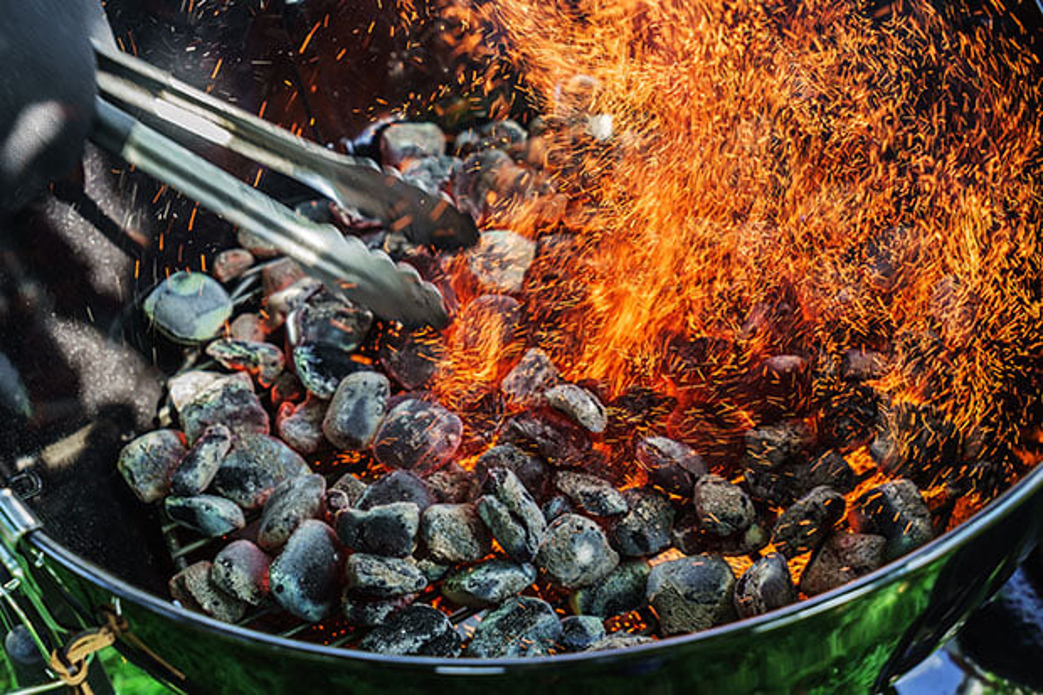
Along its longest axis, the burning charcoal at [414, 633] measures 5 centimeters.
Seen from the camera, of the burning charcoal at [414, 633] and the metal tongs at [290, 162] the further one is the metal tongs.
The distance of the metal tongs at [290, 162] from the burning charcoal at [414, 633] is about 35 centimeters.
